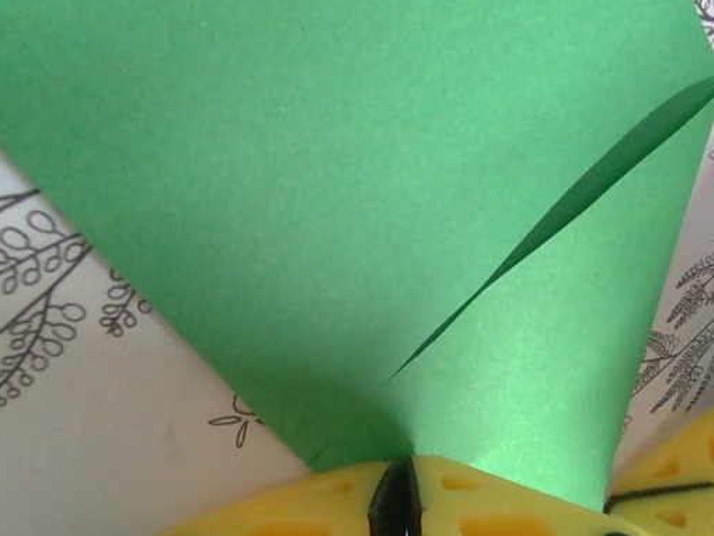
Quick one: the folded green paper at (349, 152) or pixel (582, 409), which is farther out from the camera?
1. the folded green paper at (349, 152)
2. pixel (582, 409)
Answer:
2
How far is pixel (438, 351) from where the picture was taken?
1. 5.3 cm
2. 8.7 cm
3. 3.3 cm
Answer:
2
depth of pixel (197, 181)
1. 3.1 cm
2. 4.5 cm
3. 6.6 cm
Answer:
3
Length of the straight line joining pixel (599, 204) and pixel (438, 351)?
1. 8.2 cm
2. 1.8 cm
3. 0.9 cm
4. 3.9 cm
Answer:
4
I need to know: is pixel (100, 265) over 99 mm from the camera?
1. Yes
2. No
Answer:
2
